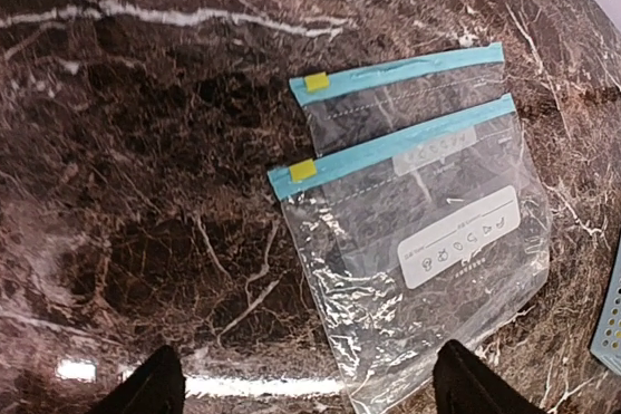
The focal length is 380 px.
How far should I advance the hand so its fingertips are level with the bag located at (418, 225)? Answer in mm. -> 149 millimeters.
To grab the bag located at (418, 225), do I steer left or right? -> Right.
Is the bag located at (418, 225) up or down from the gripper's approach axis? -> Down.
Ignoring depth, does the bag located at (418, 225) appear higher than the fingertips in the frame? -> Yes.
